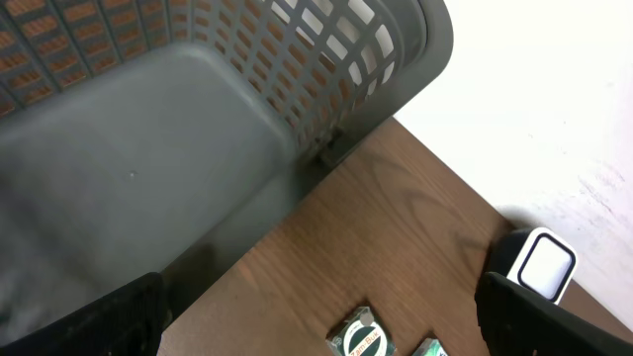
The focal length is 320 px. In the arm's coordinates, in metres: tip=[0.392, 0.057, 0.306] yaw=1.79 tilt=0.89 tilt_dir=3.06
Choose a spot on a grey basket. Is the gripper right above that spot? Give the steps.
Grey basket: pixel (161, 146)
Spot straight below the gripper: (220, 302)
Error right in the image: about -0.089 m
Error up in the image: about 0.163 m
Image right, in the arm's axes = (cos(yaw), sin(yaw)) = (cos(1.79), sin(1.79)) = (-0.217, 0.976)
Image up, in the arm's axes = (-sin(yaw), cos(yaw)) = (-0.976, -0.217)
Move = error right * image right + error up * image up = -0.089 * (-0.217, 0.976) + 0.163 * (-0.976, -0.217) = (-0.140, -0.122) m
New position = tip + move = (0.392, 0.057) + (-0.140, -0.122) = (0.252, -0.065) m
Distance to move = sqrt((-0.140)^2 + (-0.122)^2) = 0.186 m
Lined up (within 0.02 m)? 0.186 >= 0.02, so no
